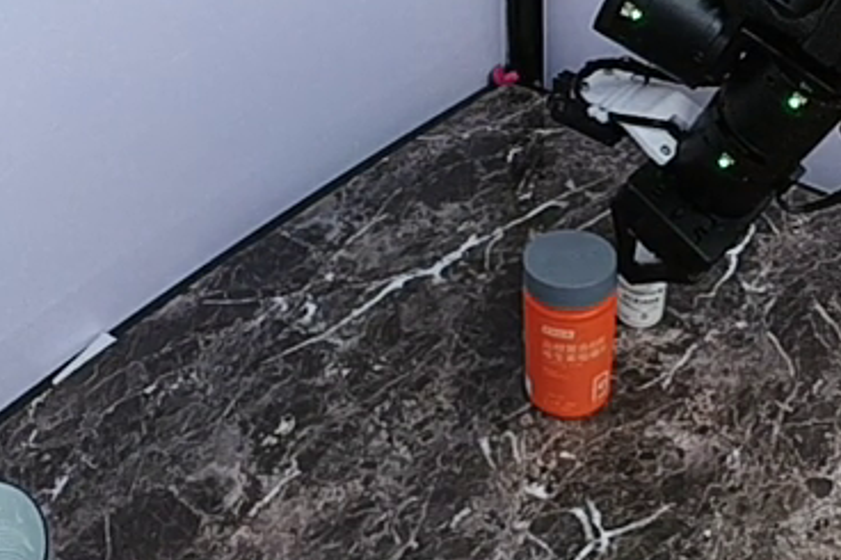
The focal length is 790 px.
In a selfie-style mirrored version of this photo, is the orange bottle at pixel x=567, y=264 on the left side? yes
Would tapping the orange bottle at pixel x=567, y=264 from the right move it closer to the middle of the image? yes
